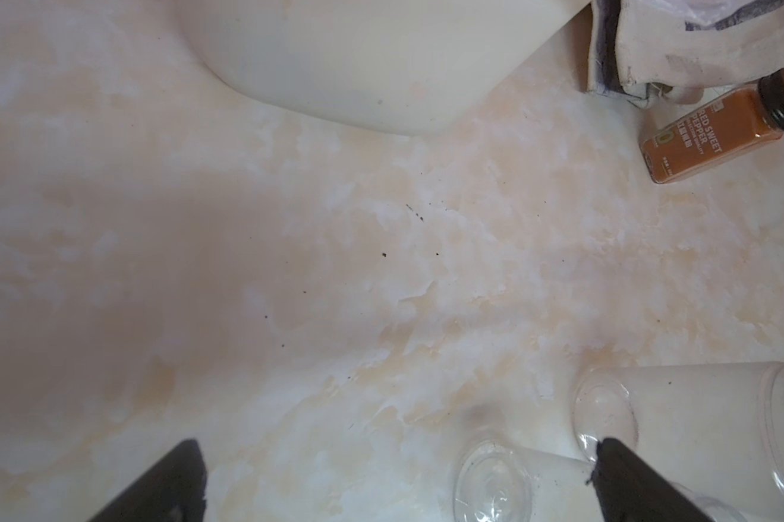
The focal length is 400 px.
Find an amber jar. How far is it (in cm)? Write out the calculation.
Pixel: (763, 109)
Edges: (715, 100), (739, 154)
Span in the image = √((739 − 715)² + (154 − 100)²) = 59 px
Physical span ≈ 4.3 cm
Depth = focal length × physical span ÷ span in the image = 400 × 4.3 ÷ 59 = 29.2 cm
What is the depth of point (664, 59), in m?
0.34
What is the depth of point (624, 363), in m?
0.29
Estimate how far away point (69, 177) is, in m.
0.18
